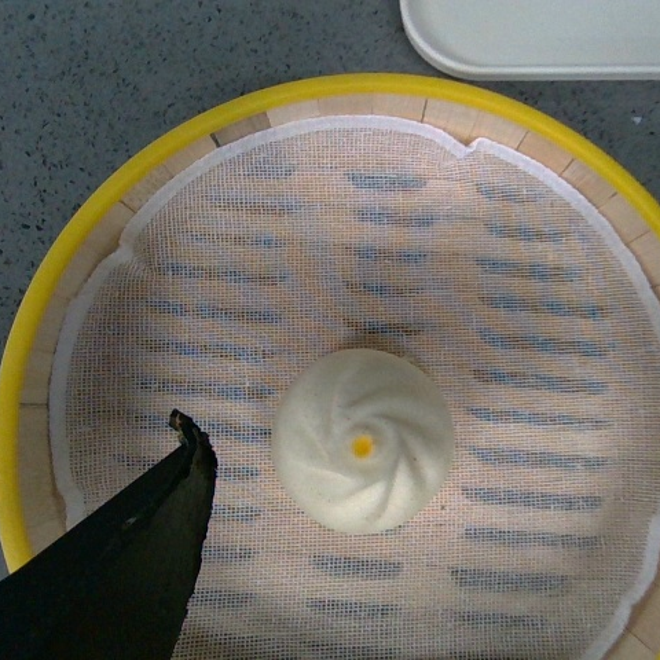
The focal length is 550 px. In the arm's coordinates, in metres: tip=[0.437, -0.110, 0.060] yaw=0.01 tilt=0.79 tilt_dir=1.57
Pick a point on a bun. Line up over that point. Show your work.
Bun: at (362, 458)
Spot straight below the gripper: (417, 455)
Error right in the picture ≈ -0.015 m
Error up in the picture ≈ -0.001 m
Picture right, in the arm's axes = (cos(yaw), sin(yaw)) = (cos(0.01), sin(0.01)) = (1.000, 0.010)
Picture up, in the arm's axes = (-sin(yaw), cos(yaw)) = (-0.010, 1.000)
Move = error right × picture right + error up × picture up = -0.015 × (1.000, 0.010) + (-0.001) × (-0.010, 1.000) = (-0.015, -0.001) m
Goal = tip + move = (0.437, -0.110) + (-0.015, -0.001) = (0.422, -0.111) m
Length of the move = √((-0.015)² + (-0.001)²) = 0.015 m
Lined up already (within 0.02 m)? 0.015 < 0.02, so yes
